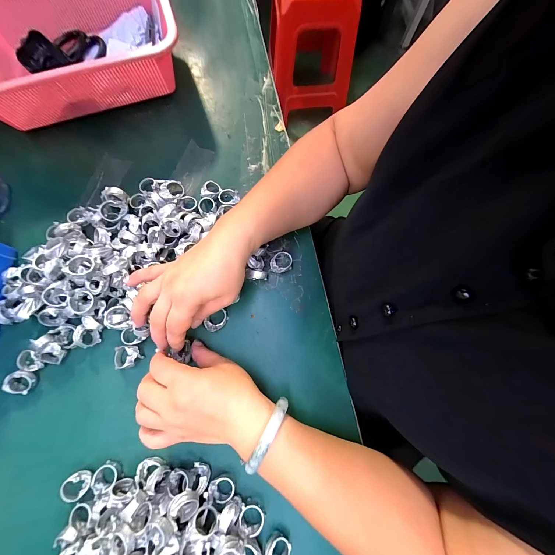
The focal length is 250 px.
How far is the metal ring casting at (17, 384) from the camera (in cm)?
28.1
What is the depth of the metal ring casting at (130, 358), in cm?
28.8
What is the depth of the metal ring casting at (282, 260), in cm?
31.8
